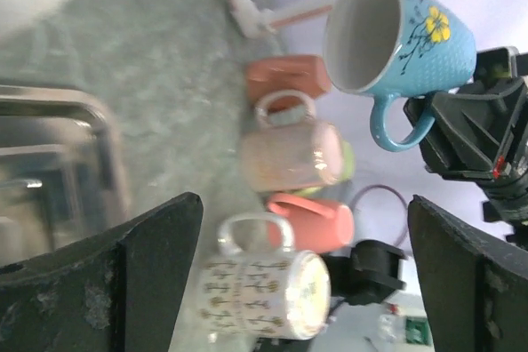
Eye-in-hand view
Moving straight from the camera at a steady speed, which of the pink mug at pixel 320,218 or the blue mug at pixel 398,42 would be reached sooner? the blue mug
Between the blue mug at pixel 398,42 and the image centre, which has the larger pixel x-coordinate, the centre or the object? the object
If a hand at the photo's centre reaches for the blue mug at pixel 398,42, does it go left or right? right
